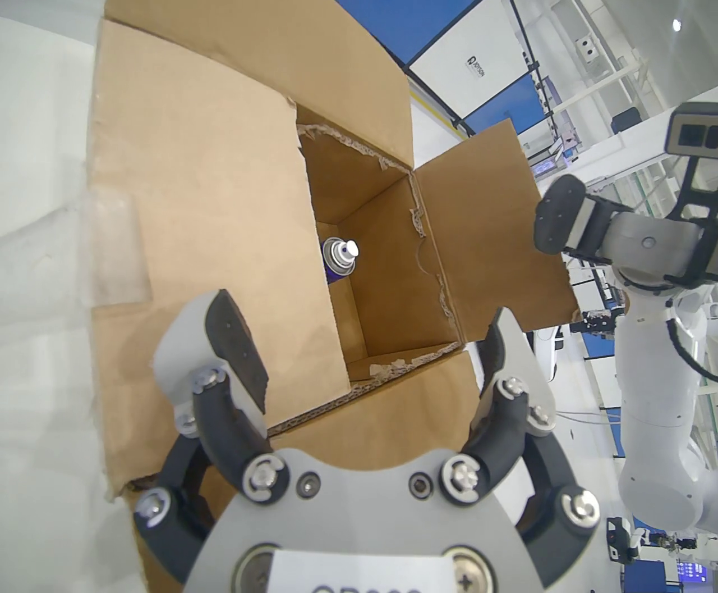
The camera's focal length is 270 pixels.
Q: Which is at a greater distance from the camera, the surface at (577, 45) or the surface at (513, 73)?
A: The surface at (577, 45)
Q: Could you check if the surface at (492, 201) is closer to the camera than 21 centimetres? (yes/no)
A: No
Q: I need to know if the surface at (196, 473) is closer than 18 centimetres to the camera. (yes/no)
A: Yes
Q: I'd like the distance from the camera to the surface at (118, 340).
A: 10.2 centimetres
Q: From where this photo was taken, how far away is the surface at (331, 243)?
A: 28.1 centimetres
